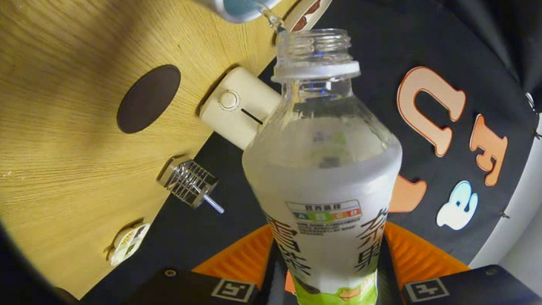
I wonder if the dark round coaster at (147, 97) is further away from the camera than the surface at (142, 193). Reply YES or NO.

NO

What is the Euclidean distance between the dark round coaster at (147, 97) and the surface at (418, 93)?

80.5 centimetres

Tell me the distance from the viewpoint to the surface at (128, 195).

39.9 centimetres

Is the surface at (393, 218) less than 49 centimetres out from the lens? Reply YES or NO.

NO

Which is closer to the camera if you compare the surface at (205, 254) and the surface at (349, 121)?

The surface at (349, 121)

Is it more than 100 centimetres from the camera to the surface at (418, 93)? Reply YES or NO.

NO

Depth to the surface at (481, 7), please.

53.1 centimetres

